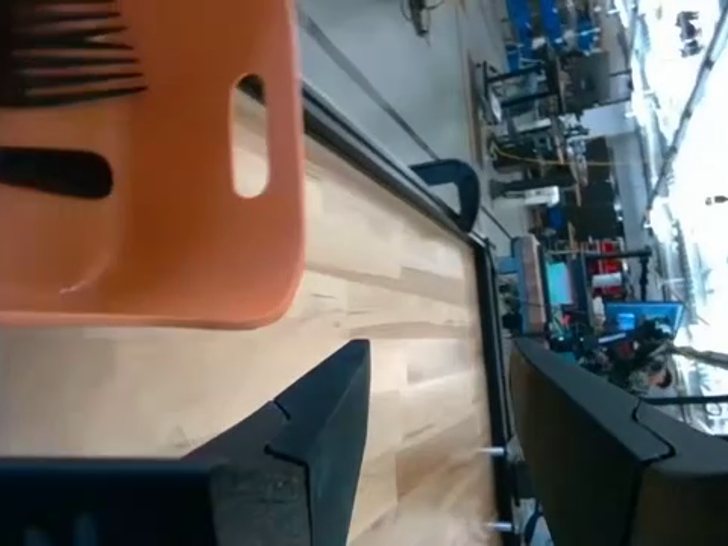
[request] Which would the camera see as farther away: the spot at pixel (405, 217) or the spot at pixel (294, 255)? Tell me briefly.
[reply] The spot at pixel (405, 217) lies farther out.
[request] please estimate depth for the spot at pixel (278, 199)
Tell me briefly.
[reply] I'd say 17.4 cm.
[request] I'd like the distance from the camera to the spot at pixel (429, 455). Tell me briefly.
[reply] 48.1 cm, roughly.
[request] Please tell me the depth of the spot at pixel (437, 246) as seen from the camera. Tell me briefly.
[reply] 60.0 cm, roughly.
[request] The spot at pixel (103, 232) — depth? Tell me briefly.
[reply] I'd say 19.0 cm.
